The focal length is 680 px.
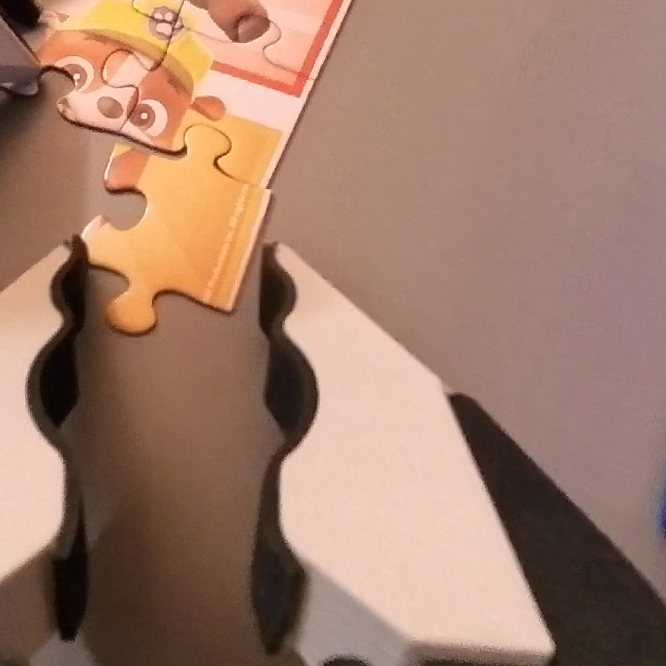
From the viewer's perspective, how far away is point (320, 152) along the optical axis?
168 mm

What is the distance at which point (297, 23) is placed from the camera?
0.174 meters

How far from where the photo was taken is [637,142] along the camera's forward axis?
18.5 cm

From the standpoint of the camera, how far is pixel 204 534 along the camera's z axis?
0.470 feet

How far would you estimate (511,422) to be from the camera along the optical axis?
0.534ft

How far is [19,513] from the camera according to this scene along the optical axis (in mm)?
69

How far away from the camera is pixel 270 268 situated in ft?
0.414
